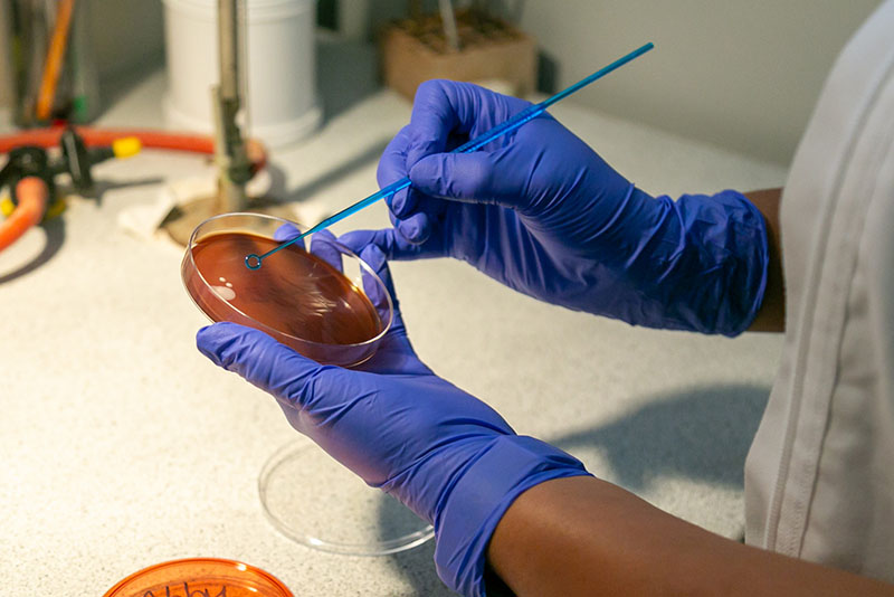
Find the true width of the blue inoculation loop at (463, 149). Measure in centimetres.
0.4 cm
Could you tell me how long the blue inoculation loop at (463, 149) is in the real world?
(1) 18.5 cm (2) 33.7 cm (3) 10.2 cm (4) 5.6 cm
1
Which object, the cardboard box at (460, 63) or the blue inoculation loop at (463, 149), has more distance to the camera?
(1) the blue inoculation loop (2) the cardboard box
2
